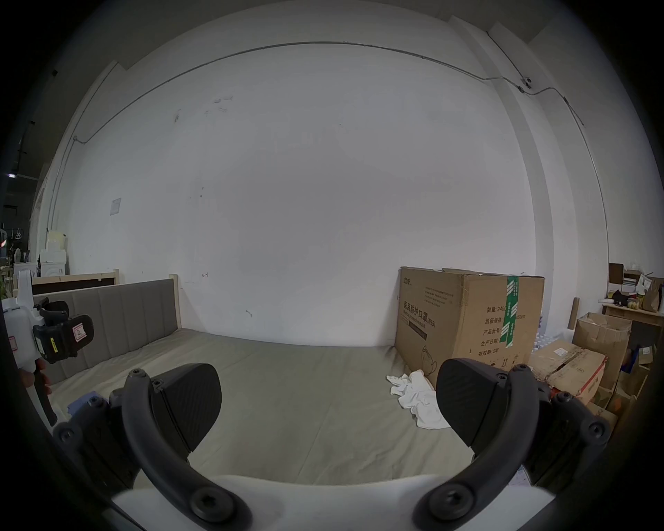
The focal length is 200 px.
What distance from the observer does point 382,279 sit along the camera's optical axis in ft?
3.75

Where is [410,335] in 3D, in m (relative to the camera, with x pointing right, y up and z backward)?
(0.399, -0.358, -0.916)

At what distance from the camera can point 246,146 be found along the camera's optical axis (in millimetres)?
1118

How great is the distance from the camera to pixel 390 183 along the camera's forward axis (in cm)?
112.1

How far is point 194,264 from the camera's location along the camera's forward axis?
1.14 metres

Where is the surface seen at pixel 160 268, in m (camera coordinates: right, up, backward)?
(-1.318, -0.019, -1.133)

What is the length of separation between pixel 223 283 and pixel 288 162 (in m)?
0.88

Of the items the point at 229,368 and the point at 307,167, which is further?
the point at 307,167

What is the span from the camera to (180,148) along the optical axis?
3.645 feet

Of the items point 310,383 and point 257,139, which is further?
point 257,139

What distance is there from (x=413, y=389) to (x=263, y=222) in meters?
1.16

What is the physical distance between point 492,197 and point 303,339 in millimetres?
1698

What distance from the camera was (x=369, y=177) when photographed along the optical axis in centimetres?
112.2

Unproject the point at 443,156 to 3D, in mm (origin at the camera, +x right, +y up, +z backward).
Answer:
(783, 776, -1105)

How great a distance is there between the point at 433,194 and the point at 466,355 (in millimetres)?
990

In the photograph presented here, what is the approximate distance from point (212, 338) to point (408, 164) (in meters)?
1.69

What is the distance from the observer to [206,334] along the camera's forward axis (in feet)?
3.58

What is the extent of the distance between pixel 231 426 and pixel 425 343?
0.80 meters

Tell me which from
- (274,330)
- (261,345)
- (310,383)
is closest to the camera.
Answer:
(310,383)

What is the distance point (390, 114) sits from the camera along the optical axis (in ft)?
3.61

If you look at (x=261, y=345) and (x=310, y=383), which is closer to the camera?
(x=310, y=383)

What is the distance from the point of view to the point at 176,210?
1.13 m

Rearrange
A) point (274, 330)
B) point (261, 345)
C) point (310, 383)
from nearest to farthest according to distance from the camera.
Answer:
point (310, 383), point (261, 345), point (274, 330)
